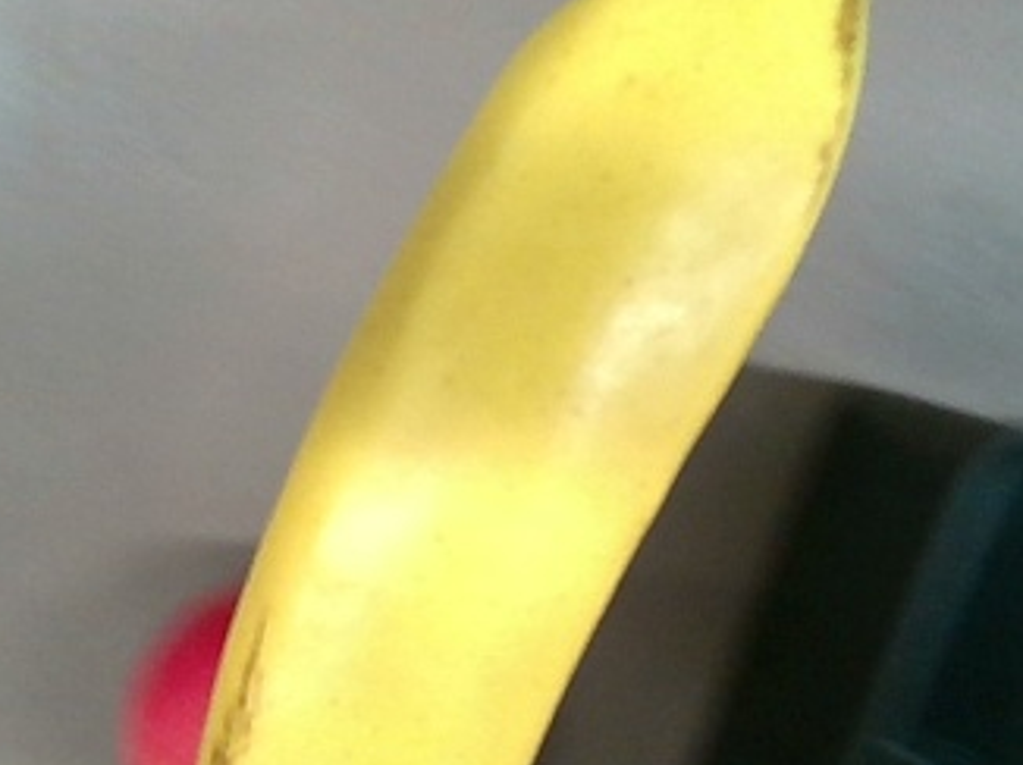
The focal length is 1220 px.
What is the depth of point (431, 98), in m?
0.299
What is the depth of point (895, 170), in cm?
30.1
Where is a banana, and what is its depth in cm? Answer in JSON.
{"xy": [607, 239], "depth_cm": 10.4}
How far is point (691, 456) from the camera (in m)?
0.320
